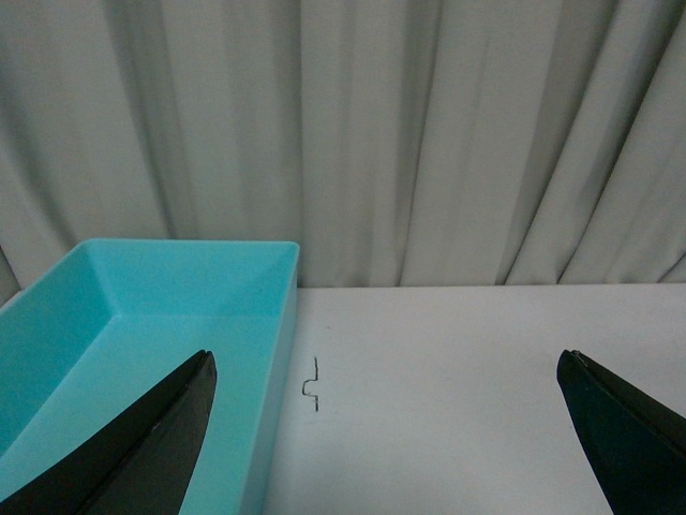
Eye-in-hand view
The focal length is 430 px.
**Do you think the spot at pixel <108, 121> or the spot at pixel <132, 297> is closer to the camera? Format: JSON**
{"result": "spot at pixel <108, 121>"}

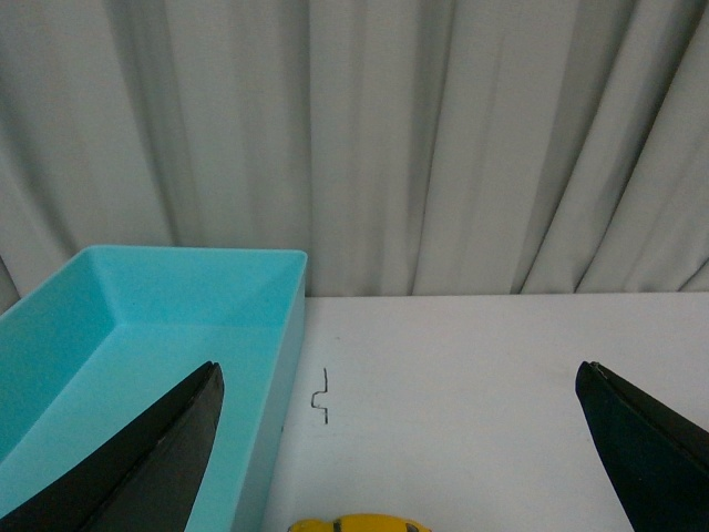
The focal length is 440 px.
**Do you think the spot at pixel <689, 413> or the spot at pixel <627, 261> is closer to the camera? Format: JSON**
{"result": "spot at pixel <689, 413>"}

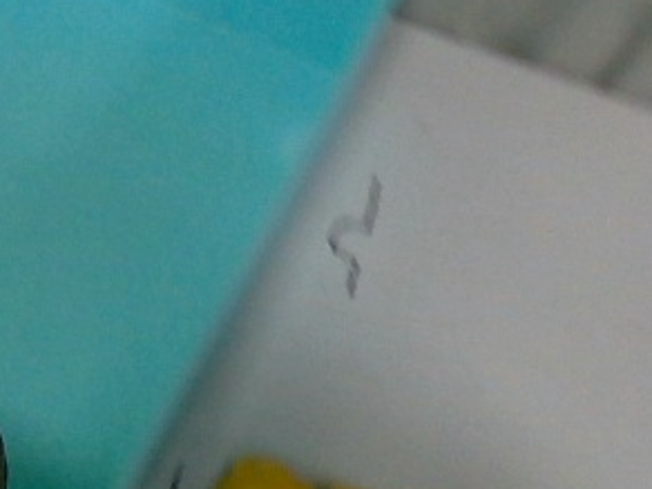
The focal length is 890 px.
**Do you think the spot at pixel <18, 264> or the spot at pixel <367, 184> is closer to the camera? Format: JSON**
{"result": "spot at pixel <18, 264>"}

